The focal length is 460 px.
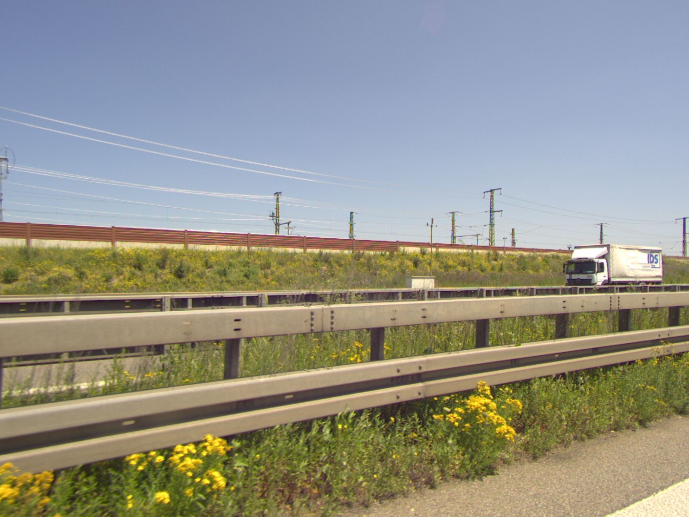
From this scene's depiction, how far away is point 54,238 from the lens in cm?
1209

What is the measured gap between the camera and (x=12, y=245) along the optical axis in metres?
11.6

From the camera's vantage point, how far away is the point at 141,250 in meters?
30.2

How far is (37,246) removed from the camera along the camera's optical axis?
11870 mm

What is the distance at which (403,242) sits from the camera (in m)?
44.9

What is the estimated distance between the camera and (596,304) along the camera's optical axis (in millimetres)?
5291

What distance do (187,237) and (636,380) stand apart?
1308 inches

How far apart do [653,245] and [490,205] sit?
32.7 m

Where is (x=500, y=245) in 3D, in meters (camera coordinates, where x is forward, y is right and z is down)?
(52.24, 17.58, -1.40)

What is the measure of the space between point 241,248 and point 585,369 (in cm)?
3189

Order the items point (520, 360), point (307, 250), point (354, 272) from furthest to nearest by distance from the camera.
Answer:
1. point (307, 250)
2. point (354, 272)
3. point (520, 360)

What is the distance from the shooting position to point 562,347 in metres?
4.75

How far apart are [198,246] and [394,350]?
30709mm

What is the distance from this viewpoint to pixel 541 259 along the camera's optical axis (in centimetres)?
5004

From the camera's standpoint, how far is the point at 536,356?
4.49 meters

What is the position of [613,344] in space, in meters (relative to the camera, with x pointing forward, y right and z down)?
(5.16, 2.97, 0.92)

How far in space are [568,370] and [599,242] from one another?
34193 mm

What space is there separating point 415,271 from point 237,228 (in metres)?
14.7

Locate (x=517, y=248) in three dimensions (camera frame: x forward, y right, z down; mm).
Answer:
(49978, 18613, -981)

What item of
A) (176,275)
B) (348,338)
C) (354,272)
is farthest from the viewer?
(354,272)

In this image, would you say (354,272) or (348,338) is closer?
(348,338)

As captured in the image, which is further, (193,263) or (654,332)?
(193,263)

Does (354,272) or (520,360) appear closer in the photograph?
(520,360)
